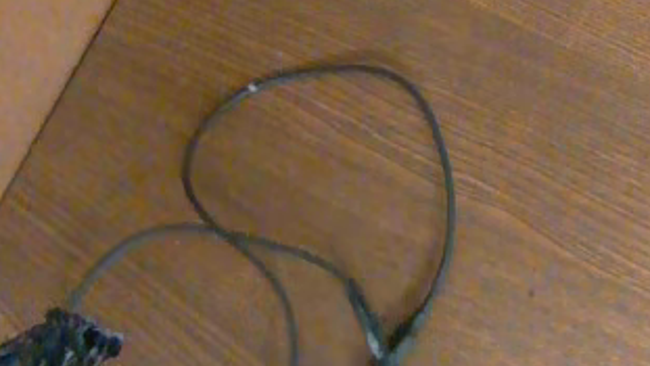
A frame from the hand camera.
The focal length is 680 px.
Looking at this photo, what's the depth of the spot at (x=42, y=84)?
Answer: approx. 15.9 inches
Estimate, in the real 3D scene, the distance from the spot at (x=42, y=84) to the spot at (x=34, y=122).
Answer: approx. 0.9 inches
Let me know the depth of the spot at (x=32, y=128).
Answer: approx. 16.2 inches
